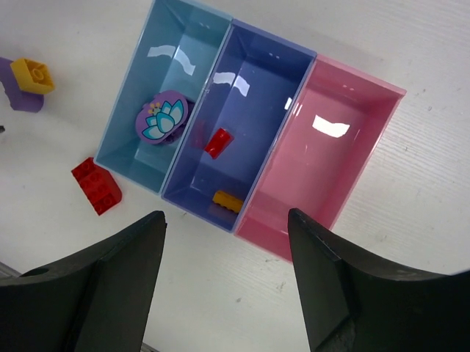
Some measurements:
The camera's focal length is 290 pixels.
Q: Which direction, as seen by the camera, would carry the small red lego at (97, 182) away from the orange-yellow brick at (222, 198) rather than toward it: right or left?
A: left
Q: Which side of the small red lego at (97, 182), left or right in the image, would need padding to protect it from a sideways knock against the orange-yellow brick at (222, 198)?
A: right
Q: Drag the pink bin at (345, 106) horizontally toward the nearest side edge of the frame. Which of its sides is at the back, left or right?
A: left
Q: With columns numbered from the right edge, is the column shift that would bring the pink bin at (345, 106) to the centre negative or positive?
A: positive
